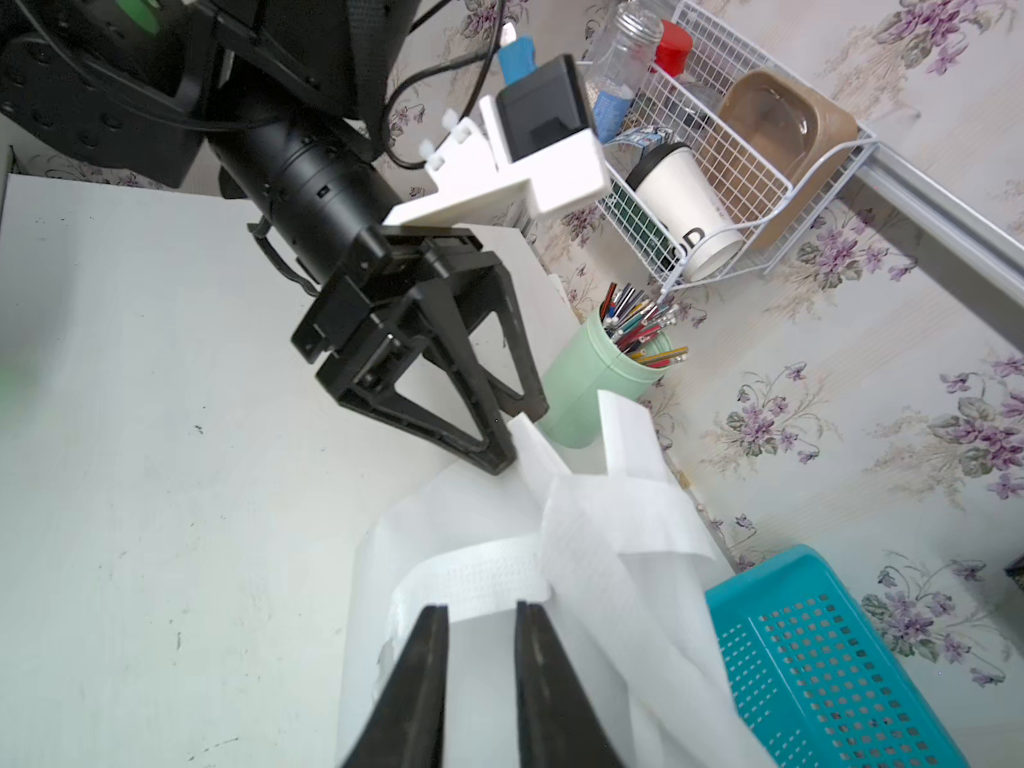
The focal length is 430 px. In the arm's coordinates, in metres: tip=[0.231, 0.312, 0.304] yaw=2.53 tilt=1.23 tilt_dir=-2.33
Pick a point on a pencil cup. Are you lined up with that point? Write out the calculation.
Pencil cup: at (589, 369)
Spot straight below the gripper: (310, 743)
Error right in the image ~ 0.208 m
Error up in the image ~ 0.308 m
Image right, in the arm's axes = (cos(yaw), sin(yaw)) = (cos(2.53), sin(2.53)) = (-0.819, 0.574)
Image up, in the arm's axes = (-sin(yaw), cos(yaw)) = (-0.574, -0.819)
Move = error right * image right + error up * image up = 0.208 * (-0.819, 0.574) + 0.308 * (-0.574, -0.819) = (-0.347, -0.133) m
New position = tip + move = (0.231, 0.312) + (-0.347, -0.133) = (-0.116, 0.179) m
Distance to move = sqrt((-0.347)**2 + (-0.133)**2) = 0.372 m
Lined up (within 0.02 m)? 0.372 >= 0.02, so no
